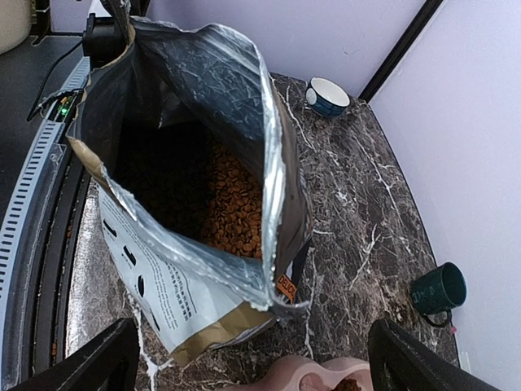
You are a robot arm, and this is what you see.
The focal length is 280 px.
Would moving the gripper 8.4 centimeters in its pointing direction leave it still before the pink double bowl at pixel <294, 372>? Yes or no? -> Yes.
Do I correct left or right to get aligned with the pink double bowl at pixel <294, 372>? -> Right.
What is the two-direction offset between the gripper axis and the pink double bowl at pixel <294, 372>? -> Right by 4.9 centimeters and down by 22.7 centimeters.
